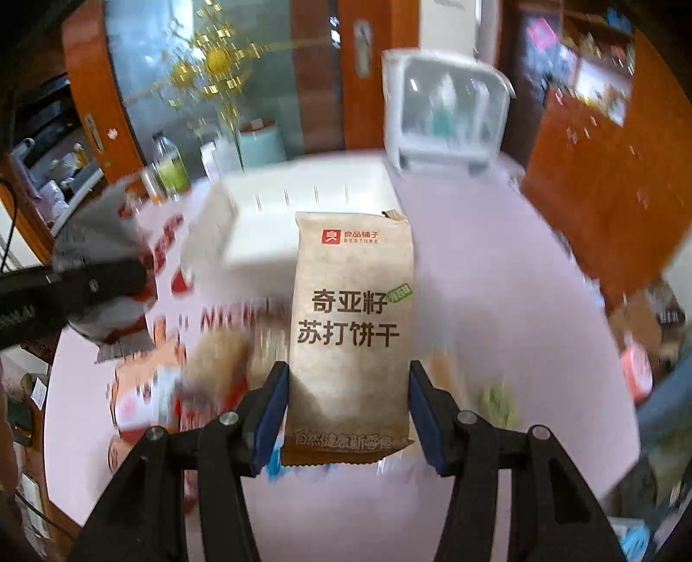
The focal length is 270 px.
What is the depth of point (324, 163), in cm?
43.5
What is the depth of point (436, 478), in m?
0.229
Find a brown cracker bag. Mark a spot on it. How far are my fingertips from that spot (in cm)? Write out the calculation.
Where the fingertips would meet: pixel (349, 370), depth ≈ 12.9 cm
Brown cracker bag: pixel (351, 317), depth ≈ 11.5 cm
Forward = object depth - fingertip depth = 11.5 - 12.9 = -1.4 cm
Right of the fingertips ≈ 0.1 cm
Down from the fingertips ≈ -2.8 cm
Total distance = sqrt(forward^2 + right^2 + down^2) = sqrt((-1.4)^2 + 0.1^2 + (-2.8)^2) = 3.1 cm
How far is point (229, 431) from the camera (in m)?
0.067
